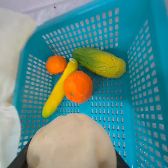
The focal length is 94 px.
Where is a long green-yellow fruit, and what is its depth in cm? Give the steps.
Pixel: (99, 62)
Endpoints: (72, 52), (126, 71)
Apparent span = sqrt((126 - 72)^2 + (71 - 52)^2) = 57 px
Actual span ≈ 13.1 cm
Depth = focal length * actual span / apparent span = 94 * 13.1 / 57 = 21.6 cm
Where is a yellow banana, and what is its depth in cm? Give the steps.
Pixel: (58, 90)
Endpoints: (44, 117), (76, 60)
Apparent span = sqrt((76 - 44)^2 + (117 - 60)^2) = 65 px
Actual span ≈ 15.8 cm
Depth = focal length * actual span / apparent span = 94 * 15.8 / 65 = 22.8 cm
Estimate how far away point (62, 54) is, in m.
0.279
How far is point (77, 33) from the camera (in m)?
0.211
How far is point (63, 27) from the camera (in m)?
0.203
